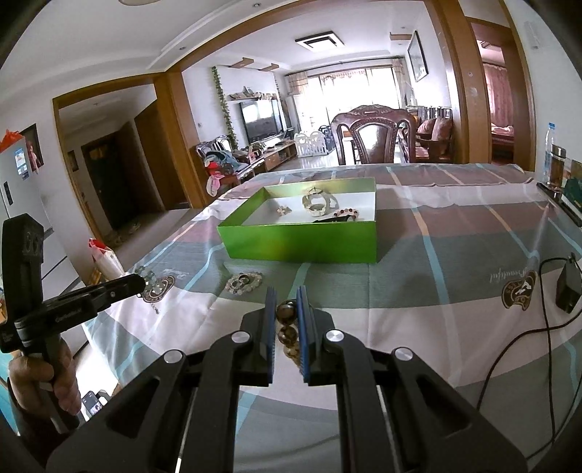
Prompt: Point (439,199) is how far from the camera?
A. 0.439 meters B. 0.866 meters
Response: A.

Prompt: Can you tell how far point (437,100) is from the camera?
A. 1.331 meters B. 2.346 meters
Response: B.

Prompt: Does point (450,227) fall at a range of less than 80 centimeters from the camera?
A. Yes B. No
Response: A.

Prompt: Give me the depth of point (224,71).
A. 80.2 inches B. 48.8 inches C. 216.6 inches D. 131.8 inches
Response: D.

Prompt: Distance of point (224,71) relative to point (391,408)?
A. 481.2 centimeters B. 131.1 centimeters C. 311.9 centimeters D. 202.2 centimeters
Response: A.

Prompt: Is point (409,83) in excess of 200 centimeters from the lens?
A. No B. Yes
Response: B.

